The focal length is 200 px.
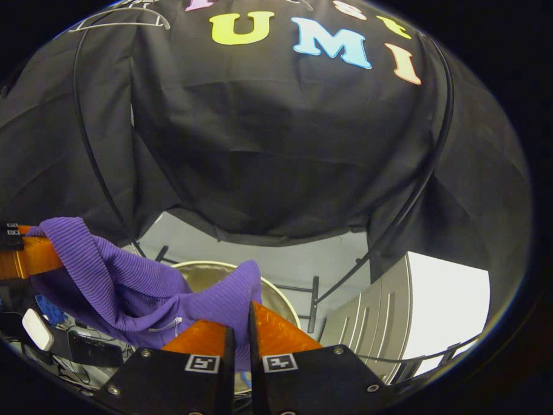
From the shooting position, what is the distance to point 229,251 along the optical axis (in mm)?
1164

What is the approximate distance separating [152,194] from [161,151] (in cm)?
26.8

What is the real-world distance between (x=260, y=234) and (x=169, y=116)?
0.834 meters

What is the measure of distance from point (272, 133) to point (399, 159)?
0.639 meters

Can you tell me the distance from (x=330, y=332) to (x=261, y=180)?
762 mm

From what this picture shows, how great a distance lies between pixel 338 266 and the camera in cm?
108.4

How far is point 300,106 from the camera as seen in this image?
2.029 ft

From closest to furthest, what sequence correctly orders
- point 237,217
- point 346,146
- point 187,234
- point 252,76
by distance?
point 252,76
point 346,146
point 237,217
point 187,234

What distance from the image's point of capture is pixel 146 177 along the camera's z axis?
2.654 feet

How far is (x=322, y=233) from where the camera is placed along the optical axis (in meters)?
1.125

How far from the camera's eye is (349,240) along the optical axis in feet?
3.996

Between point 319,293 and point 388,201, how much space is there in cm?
69.2

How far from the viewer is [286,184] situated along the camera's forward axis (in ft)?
2.730

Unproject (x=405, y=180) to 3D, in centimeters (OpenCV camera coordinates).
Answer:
(69.8, -16.5, 85.9)

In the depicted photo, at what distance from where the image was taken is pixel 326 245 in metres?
1.176

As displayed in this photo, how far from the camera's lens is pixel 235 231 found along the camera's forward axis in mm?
1097

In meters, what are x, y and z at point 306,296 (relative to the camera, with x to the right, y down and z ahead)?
(0.179, 0.521, 0.924)

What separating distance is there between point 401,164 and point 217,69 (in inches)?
37.36

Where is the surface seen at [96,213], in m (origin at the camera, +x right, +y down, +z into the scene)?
(-0.871, 0.022, 0.649)

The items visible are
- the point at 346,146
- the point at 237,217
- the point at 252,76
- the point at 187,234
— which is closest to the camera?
the point at 252,76

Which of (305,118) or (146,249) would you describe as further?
(146,249)

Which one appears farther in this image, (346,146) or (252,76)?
(346,146)

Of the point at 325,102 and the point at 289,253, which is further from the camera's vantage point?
the point at 289,253
